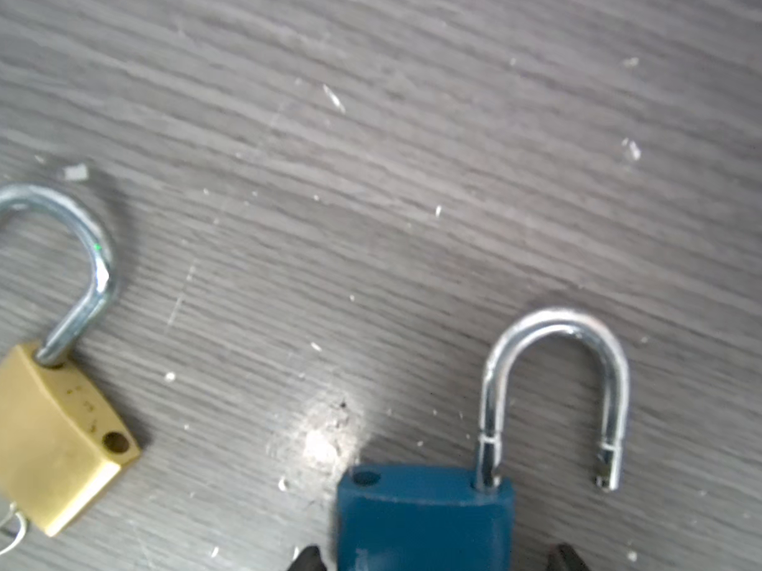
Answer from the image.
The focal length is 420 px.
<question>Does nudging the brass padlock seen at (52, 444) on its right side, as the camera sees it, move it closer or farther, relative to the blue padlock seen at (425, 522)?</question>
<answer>Farther</answer>
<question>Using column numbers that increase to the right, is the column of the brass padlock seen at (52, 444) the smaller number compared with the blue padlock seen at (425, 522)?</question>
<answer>Yes</answer>
